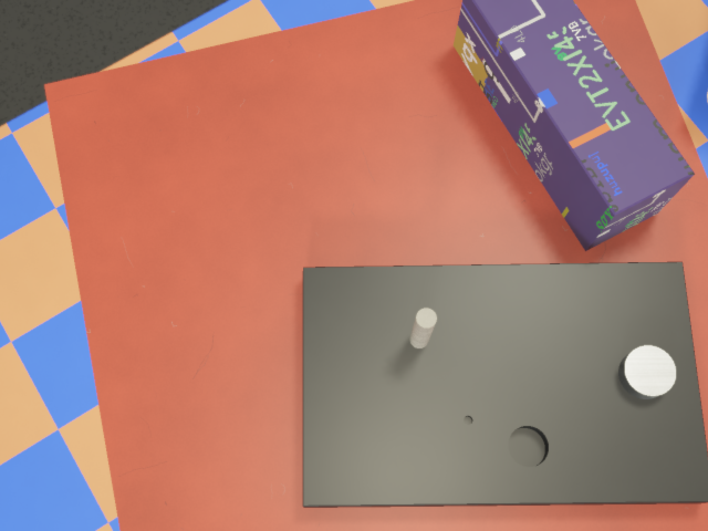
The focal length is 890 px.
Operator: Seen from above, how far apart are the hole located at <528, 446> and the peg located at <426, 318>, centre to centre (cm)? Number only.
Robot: 6.8
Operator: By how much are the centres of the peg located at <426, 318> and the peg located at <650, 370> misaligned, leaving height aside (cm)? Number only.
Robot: 10.3
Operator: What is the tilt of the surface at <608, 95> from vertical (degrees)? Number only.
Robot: 90
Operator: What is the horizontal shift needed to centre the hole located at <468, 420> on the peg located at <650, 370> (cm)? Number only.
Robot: 8.3
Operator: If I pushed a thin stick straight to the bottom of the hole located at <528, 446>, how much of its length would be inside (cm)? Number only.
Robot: 0.8
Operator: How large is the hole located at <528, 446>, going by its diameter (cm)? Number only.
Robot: 1.8
